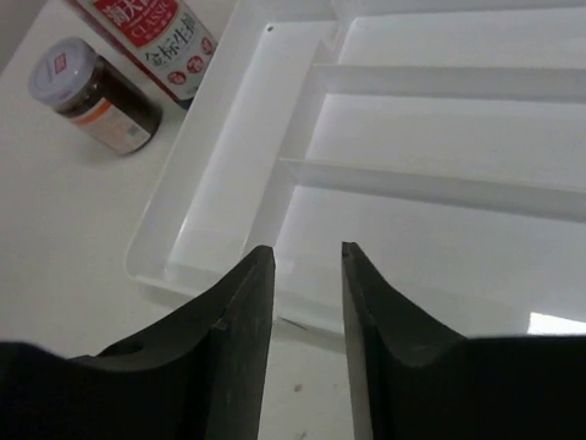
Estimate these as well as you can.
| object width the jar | 59 mm. |
